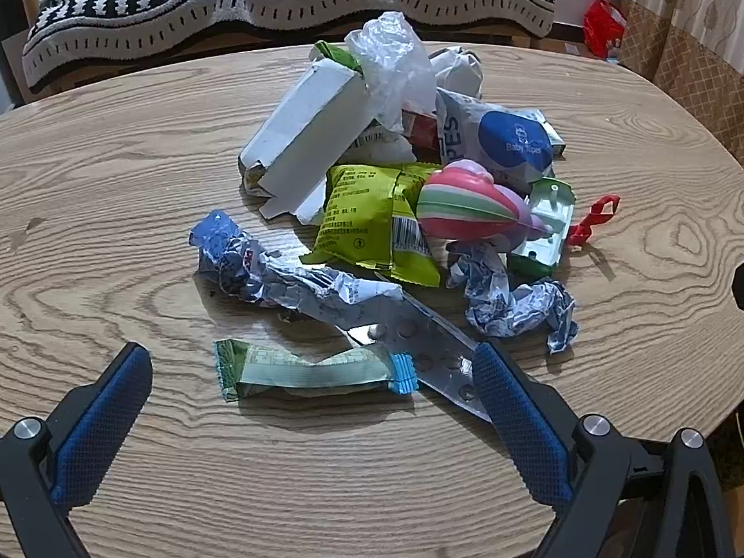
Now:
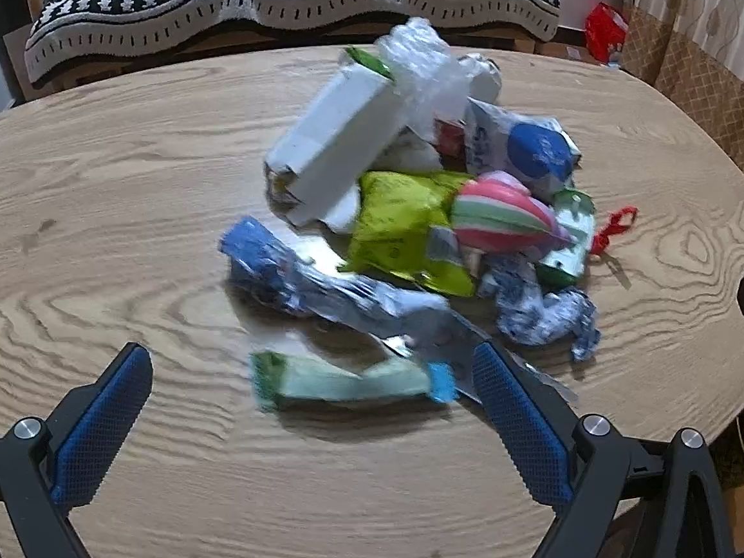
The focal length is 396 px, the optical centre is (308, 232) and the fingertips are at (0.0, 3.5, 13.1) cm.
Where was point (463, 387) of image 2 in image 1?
[426, 379]
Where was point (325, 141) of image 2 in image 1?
[294, 135]
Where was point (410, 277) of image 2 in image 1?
[374, 267]
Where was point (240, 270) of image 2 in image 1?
[207, 262]
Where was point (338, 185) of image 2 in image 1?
[308, 178]
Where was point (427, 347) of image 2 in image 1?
[393, 339]
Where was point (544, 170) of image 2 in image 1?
[519, 160]
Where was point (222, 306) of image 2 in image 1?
[192, 298]
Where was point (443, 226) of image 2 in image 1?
[407, 216]
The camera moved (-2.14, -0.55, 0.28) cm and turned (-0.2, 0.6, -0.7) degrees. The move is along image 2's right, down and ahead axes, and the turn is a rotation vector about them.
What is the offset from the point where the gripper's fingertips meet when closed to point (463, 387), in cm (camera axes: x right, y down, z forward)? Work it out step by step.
Match in image 1: (426, 379)
Lens distortion: too large to triangulate
Estimated depth ≈ 17.6 cm
Right of the camera ≈ 7.7 cm
Down from the camera ≈ 7.8 cm
From the fingertips = (right, down, depth) - fingertips = (7.7, 7.8, 17.6) - (0.0, 3.5, 13.1) = (7.7, 4.3, 4.5) cm
Would closing now pinch that exact spot? no
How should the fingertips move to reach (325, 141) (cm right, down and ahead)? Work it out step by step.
Match in image 1: (294, 135)
Lens distortion: small
Without the rotation = (294, 135) rotated by (0.2, -0.6, 0.7) degrees = (291, 133)
Shift in x = 291 - 325 = -34 px
Pixels from centre = 291 - 308 = -17 px
Depth = (focal length × move right - pixels from centre × move ahead) / shift = (396 × (-2.14) - (-17) × 0.28) / (-34) = (-847.44 - (-4.76)) / (-34) = -842.68 / (-34) = 24.8 cm
Right of the camera = (x - centre x) × depth / focal length = (325 - 308) × 24.8 / 396 = 1.1 cm
Down from the camera = (y - centre y) × depth / focal length = (141 - 232) × 24.8 / 396 = -5.7 cm
From the fingertips = (right, down, depth) - fingertips = (1.1, -5.7, 24.8) - (0.0, 3.5, 13.1) = (1.1, -9.2, 11.7) cm
Would closing now pinch that exact spot? no
